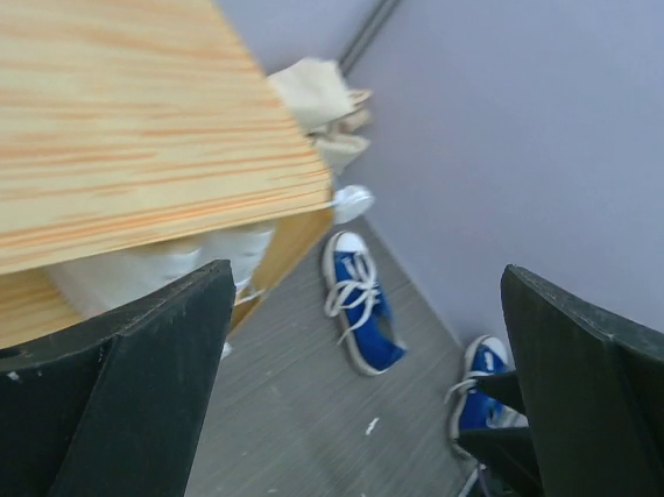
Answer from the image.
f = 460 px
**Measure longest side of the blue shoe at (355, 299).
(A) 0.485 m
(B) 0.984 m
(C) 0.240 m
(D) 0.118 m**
(C)

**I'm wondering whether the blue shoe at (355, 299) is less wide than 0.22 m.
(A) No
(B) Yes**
(B)

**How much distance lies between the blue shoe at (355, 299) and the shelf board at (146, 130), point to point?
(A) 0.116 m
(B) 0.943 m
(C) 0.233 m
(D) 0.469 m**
(D)

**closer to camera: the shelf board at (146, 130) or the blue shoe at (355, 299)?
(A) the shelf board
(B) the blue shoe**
(A)

